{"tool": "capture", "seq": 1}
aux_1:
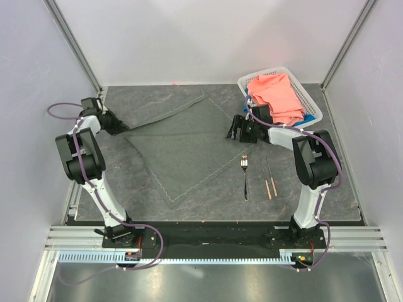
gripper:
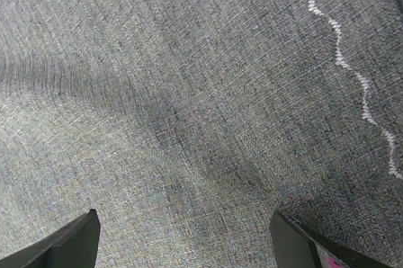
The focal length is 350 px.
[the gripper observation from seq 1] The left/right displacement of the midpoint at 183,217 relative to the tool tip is 0.1 cm to the left.
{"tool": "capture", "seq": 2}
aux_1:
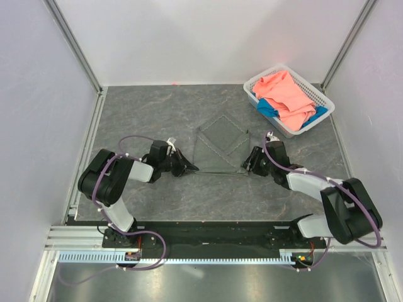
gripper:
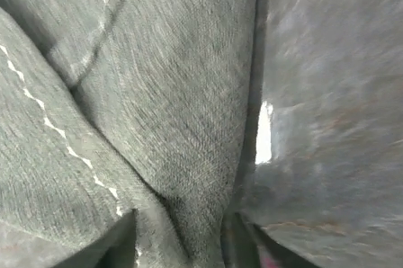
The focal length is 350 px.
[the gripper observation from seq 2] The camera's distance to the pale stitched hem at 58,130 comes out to 19.3 cm.
